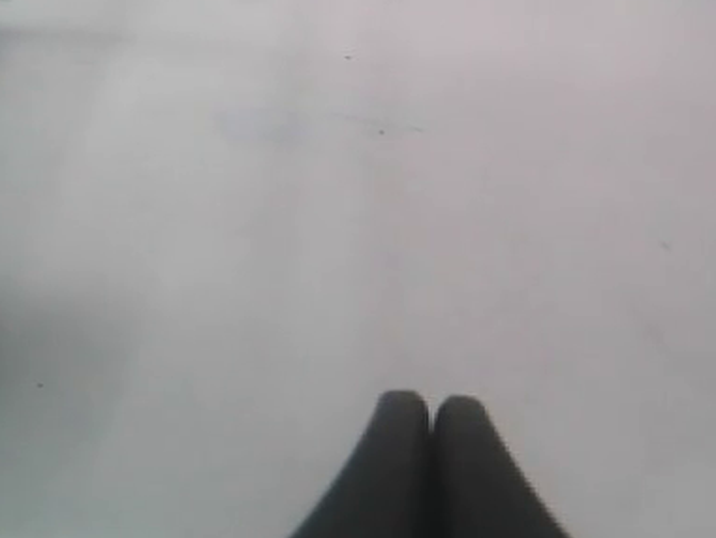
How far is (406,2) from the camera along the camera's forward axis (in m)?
0.594

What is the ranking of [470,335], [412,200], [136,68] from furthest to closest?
[136,68], [412,200], [470,335]

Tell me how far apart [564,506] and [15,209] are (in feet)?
0.828

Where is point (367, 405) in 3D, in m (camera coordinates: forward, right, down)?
(0.328, 0.004, 0.048)

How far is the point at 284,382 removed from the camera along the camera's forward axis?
1.095 feet

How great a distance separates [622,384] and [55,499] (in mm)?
197

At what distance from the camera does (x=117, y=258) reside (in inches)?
15.00

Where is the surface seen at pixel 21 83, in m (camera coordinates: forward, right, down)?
(0.478, -0.168, -0.093)

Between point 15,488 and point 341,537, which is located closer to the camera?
point 341,537

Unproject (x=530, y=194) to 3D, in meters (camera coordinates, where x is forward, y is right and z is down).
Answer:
(0.434, 0.082, -0.035)

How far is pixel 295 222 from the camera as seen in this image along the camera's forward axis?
15.98 inches

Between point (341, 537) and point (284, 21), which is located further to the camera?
point (284, 21)

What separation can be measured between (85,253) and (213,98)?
13.3cm

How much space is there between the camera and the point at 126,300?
362 millimetres

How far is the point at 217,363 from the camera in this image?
0.339m

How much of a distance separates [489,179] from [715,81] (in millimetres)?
194

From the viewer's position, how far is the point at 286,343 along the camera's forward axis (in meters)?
0.349

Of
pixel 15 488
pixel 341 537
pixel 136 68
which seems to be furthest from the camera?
pixel 136 68

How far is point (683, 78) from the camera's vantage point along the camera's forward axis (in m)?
0.542

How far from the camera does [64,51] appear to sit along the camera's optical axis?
19.98 inches

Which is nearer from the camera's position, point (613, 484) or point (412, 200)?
point (613, 484)

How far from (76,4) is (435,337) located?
330 mm

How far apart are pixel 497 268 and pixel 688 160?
5.84 inches
